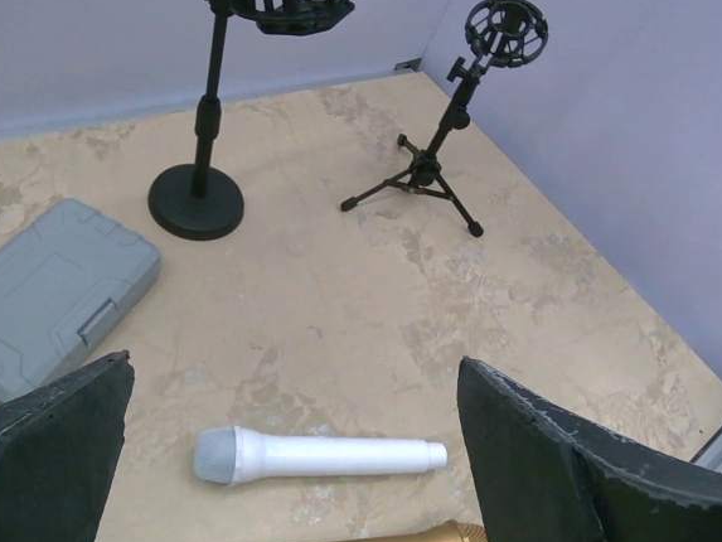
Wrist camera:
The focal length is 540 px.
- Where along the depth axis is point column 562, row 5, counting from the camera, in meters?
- 0.79 m
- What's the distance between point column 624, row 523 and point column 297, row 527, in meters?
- 0.44 m
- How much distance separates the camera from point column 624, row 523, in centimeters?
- 7 cm
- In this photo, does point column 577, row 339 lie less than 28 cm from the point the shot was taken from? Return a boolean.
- false
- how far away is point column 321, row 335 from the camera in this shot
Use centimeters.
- 58 cm
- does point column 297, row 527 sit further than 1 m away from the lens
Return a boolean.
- false
